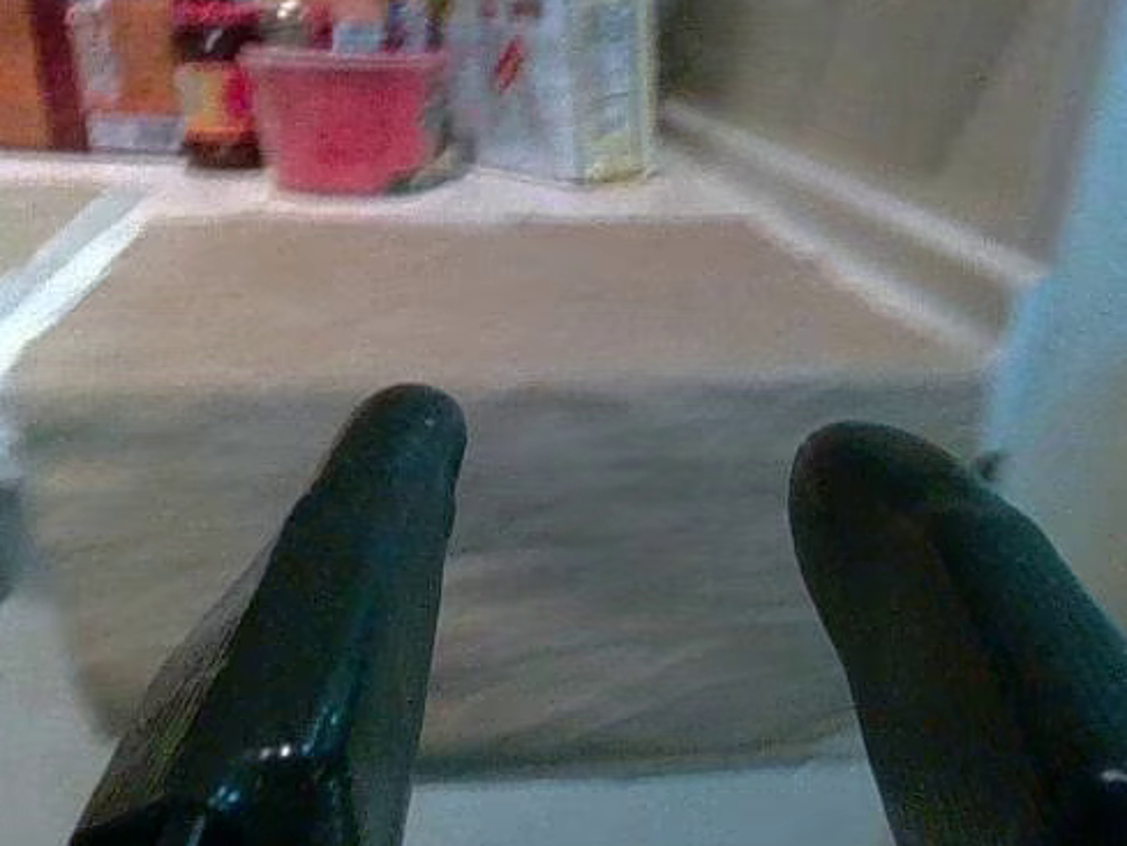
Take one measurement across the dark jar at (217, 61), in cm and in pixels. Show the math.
Actual size ≈ 10.6 cm
Edge pixels: (217, 1), (217, 167)
Size in pixels = 167 − 1 = 166 px
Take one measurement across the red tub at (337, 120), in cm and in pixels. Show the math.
Actual size ≈ 11.2 cm
Edge pixels: (257, 120), (444, 120)
Size in pixels = 444 − 257 = 187 px
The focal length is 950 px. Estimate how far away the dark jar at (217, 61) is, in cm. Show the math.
Depth = focal length × actual size ÷ size in pixels = 950 × 10.6 ÷ 166 = 60.7 cm
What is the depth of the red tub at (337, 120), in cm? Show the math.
Depth = focal length × actual size ÷ size in pixels = 950 × 11.2 ÷ 187 = 56.9 cm
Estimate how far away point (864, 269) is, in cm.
43.4
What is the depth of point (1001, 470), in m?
0.354
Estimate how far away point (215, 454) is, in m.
0.304
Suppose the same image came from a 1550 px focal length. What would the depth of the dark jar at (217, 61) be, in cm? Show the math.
Depth = focal length × actual size ÷ size in pixels = 1550 × 10.6 ÷ 166 = 99.0 cm
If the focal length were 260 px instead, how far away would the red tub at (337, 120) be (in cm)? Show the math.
Depth = focal length × actual size ÷ size in pixels = 260 × 11.2 ÷ 187 = 15.6 cm
